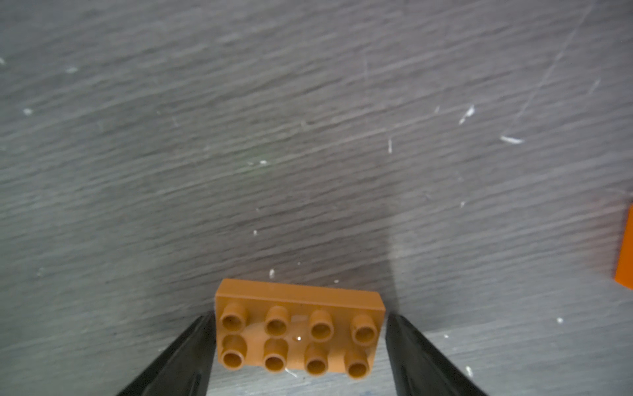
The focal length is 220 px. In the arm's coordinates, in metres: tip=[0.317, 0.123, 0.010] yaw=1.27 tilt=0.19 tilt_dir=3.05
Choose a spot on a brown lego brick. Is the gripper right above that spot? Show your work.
Brown lego brick: at (297, 336)
Spot straight below the gripper: (309, 325)
Offset right in the image: about -0.005 m
Offset up in the image: about 0.005 m, after correcting for the viewing angle (in raw pixels, the point is below the landing spot)
Image right, in the arm's axes = (cos(yaw), sin(yaw)) = (cos(1.27), sin(1.27)) = (0.296, 0.955)
Image up, in the arm's axes = (-sin(yaw), cos(yaw)) = (-0.955, 0.296)
Move = offset right * image right + offset up * image up = -0.005 * (0.296, 0.955) + 0.005 * (-0.955, 0.296) = (-0.006, -0.003) m
New position = tip + move = (0.317, 0.123) + (-0.006, -0.003) = (0.311, 0.120) m
Length of the move = sqrt((-0.006)^2 + (-0.003)^2) = 0.007 m
Lined up (within 0.02 m)? 0.007 < 0.02, so yes
